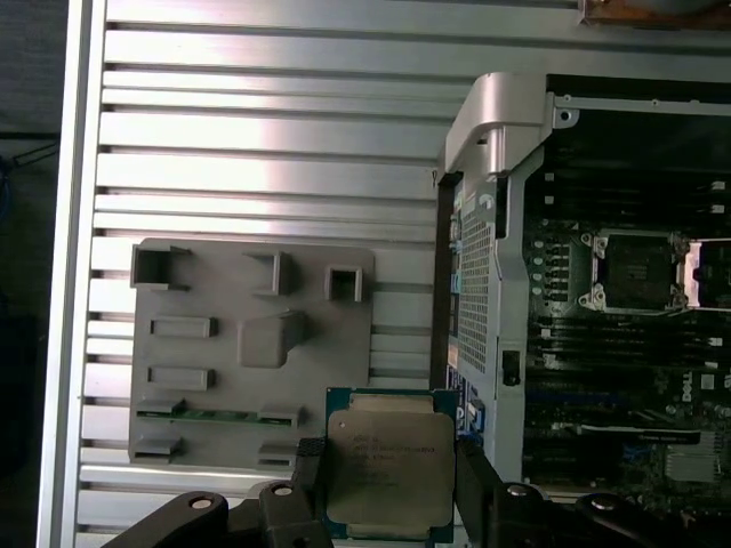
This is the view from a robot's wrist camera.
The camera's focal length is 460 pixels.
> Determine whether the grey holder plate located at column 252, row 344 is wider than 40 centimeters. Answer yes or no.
No.
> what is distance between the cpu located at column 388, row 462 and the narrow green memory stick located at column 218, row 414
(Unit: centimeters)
I get 30.0 centimeters.
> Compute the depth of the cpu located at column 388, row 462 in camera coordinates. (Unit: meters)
Around 0.151 meters.
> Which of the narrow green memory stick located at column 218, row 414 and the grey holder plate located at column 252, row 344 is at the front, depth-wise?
The grey holder plate, it seems.
